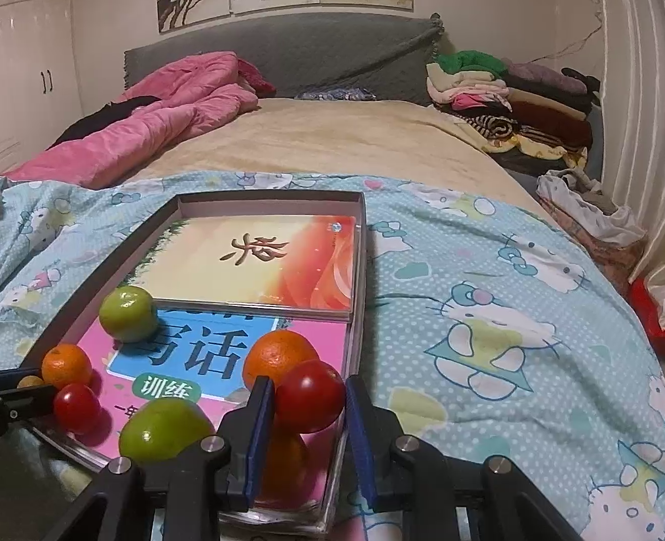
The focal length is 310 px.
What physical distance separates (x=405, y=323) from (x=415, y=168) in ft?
1.291

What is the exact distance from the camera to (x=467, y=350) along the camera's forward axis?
0.180 meters

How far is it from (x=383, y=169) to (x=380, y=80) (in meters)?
1.506

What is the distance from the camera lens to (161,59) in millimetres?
1554

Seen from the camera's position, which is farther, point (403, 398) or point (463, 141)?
point (463, 141)

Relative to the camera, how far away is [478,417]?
0.486 feet

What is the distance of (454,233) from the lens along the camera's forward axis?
315mm

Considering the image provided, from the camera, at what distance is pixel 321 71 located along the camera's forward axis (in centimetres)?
162.1

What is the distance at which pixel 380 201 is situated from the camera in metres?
0.374

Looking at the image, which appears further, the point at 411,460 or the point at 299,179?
the point at 299,179

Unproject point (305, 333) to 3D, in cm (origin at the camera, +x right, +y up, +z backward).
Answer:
(-1.8, -4.1, -20.0)

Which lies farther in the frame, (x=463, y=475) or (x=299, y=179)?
(x=299, y=179)

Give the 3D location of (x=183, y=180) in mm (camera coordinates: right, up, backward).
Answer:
(-227, 145, -429)

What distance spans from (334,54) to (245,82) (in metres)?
0.561

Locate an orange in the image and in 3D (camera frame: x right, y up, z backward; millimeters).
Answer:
(278, 355), at (-25, -40, -142)

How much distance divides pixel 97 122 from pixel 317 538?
1.624m

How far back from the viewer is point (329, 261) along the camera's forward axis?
25.2 centimetres

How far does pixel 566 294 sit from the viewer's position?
9.30 inches
